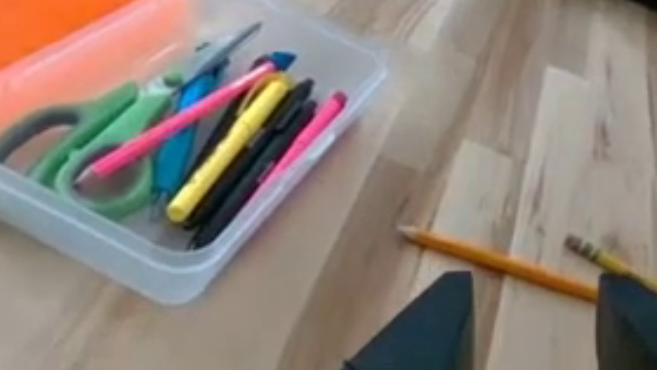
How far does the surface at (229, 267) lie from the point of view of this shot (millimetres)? Somewhere near 360 millimetres.
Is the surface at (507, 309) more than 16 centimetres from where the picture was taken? Yes.
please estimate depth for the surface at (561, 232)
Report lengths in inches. Its depth is about 17.0 inches.
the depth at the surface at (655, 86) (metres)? About 0.601 metres from the camera.
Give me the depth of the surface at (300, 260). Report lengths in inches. About 14.7 inches from the camera.
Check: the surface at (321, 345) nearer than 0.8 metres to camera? Yes.
